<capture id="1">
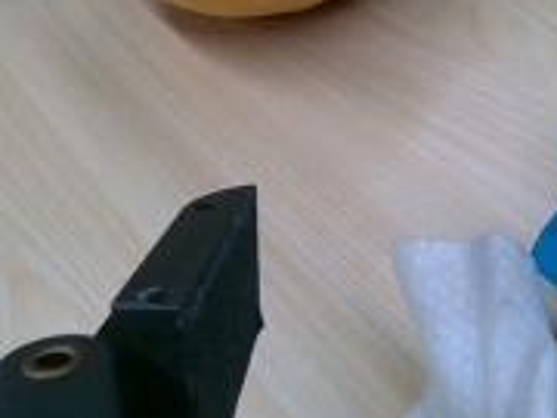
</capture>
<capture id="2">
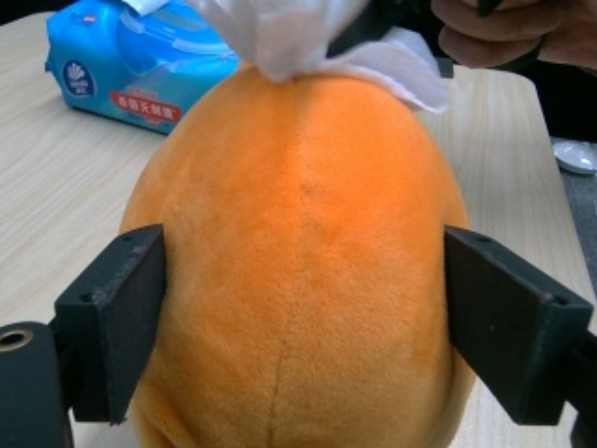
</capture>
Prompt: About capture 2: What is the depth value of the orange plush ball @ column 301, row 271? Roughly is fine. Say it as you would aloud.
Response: seven centimetres

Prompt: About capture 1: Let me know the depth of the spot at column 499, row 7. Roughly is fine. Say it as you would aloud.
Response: twenty-three centimetres

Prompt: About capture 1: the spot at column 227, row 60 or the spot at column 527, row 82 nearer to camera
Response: the spot at column 527, row 82

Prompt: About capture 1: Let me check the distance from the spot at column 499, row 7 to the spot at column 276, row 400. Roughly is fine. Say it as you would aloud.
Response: sixteen centimetres

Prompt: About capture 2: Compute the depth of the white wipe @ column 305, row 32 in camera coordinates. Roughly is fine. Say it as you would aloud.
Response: ten centimetres

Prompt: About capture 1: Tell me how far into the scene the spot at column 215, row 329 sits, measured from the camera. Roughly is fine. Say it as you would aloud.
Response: eight centimetres

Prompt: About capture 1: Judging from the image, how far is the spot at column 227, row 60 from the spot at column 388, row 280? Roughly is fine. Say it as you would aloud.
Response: twelve centimetres

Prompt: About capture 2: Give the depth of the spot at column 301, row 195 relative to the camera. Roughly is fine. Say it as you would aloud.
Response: eight centimetres

